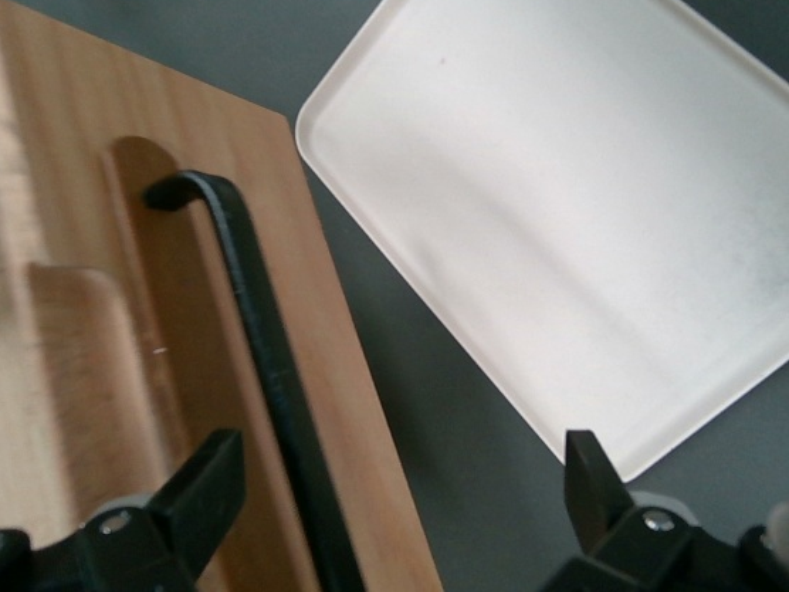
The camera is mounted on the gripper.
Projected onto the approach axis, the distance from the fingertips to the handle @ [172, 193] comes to 4.6 cm.
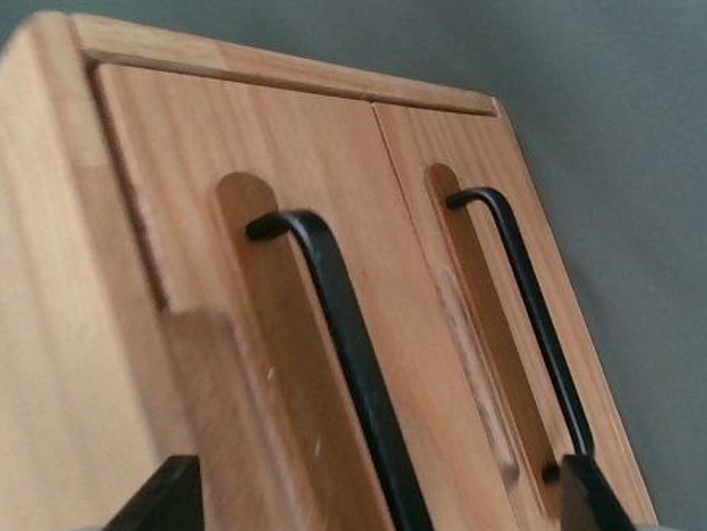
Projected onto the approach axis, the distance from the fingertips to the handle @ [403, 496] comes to 2.9 cm.
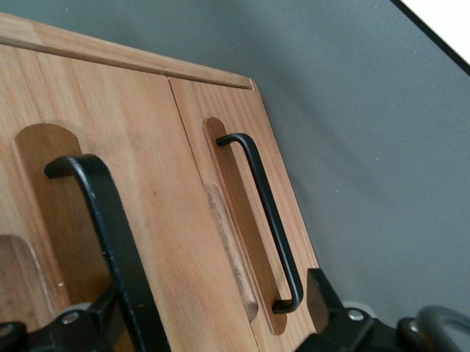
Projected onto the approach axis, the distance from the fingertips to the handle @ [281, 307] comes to 7.8 cm.
